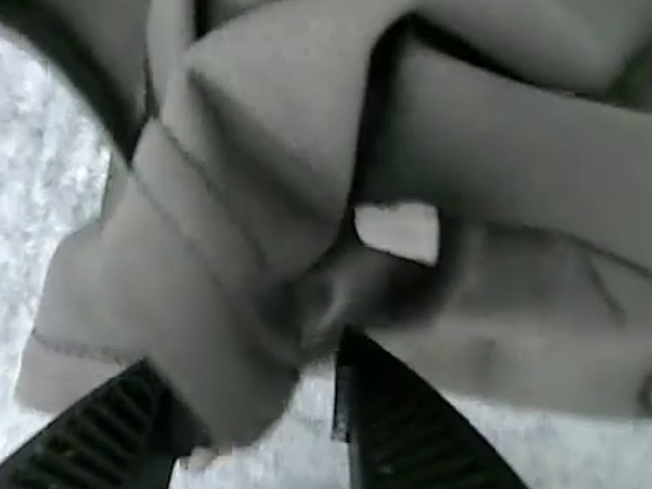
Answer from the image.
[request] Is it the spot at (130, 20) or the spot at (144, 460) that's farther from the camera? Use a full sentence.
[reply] Looking at the spot at (130, 20) and the spot at (144, 460), the one further back is the spot at (130, 20).
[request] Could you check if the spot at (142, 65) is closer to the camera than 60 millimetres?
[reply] No
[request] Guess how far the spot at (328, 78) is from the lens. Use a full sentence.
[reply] Looking through the camera, the spot at (328, 78) is about 108 millimetres away.
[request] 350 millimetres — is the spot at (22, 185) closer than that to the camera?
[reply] Yes
